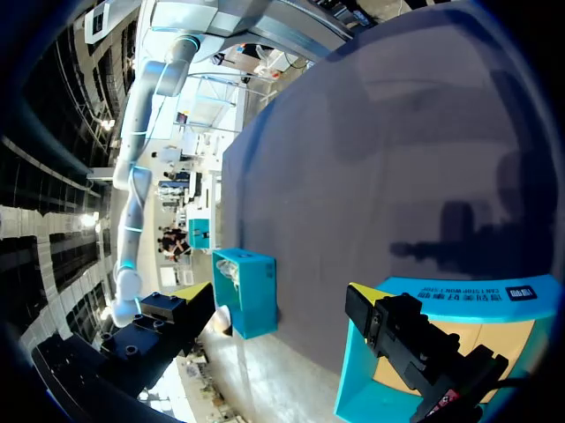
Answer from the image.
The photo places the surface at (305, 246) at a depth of twenty-one inches.
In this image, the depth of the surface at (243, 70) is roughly ninety-six inches.
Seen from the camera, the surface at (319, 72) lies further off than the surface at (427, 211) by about eight inches.
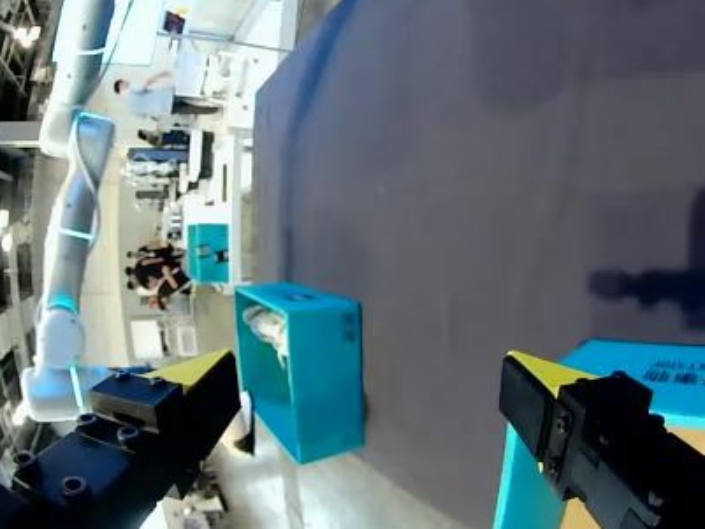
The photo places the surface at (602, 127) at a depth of eleven inches.
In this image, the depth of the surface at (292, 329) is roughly twenty-three inches.
